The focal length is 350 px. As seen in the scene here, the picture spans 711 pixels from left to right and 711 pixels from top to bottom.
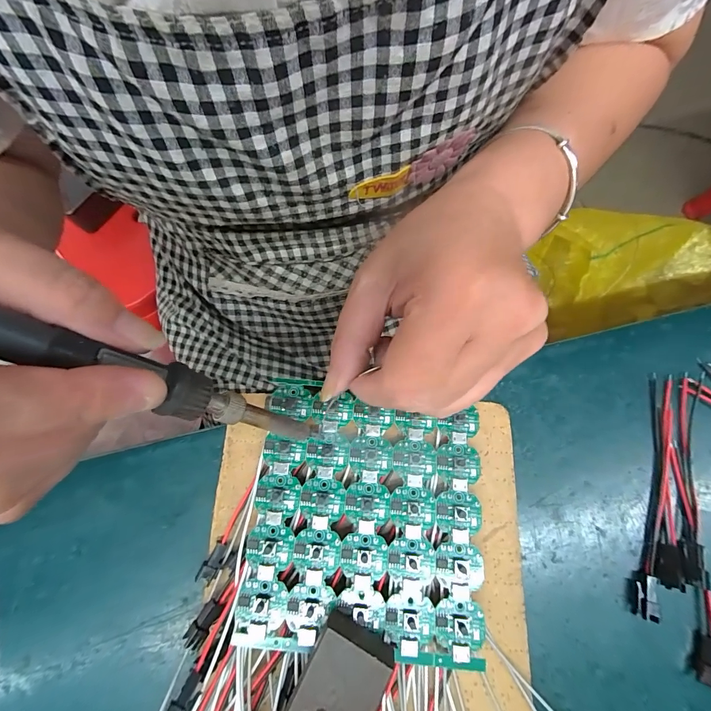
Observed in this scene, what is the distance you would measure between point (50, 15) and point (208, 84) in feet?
0.17

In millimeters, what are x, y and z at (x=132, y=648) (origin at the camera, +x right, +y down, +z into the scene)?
(-107, 141, 169)

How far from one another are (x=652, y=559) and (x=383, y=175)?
23.4cm

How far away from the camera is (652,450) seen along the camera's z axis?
185 mm

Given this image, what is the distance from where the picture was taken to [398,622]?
0.504 ft

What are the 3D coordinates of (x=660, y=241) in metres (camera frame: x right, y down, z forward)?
(0.430, -0.161, 0.495)

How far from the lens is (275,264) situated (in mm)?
258

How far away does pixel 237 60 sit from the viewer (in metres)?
0.12

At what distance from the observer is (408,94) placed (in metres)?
0.14

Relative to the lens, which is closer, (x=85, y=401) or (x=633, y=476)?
(x=85, y=401)

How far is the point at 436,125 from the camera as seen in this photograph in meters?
0.17

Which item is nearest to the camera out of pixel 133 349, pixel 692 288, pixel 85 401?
pixel 85 401

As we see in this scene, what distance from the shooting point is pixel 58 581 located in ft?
0.59

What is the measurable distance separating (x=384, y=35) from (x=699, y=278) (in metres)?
0.63

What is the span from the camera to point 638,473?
0.18m

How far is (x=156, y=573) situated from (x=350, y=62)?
0.25 m

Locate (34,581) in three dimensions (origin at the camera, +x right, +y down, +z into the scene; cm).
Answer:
(-16.4, 11.6, 18.0)

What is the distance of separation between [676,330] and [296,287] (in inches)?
9.39

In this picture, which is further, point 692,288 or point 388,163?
point 692,288

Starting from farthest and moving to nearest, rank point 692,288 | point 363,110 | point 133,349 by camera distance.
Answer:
point 692,288 → point 363,110 → point 133,349

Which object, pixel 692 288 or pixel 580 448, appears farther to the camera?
pixel 692 288

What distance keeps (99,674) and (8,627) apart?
2.08 inches

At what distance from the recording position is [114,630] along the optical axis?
0.561ft
